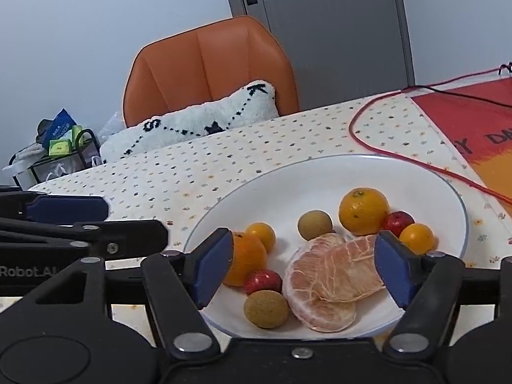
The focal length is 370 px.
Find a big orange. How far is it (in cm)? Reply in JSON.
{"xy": [364, 209], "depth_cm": 27.2}
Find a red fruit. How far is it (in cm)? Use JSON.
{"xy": [260, 280], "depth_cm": 23.2}
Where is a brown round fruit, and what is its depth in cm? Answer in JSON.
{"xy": [265, 309], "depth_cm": 20.9}
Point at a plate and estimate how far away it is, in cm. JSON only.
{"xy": [276, 197], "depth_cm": 33.3}
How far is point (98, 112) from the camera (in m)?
1.930
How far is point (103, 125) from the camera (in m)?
1.961
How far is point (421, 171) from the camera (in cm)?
29.1
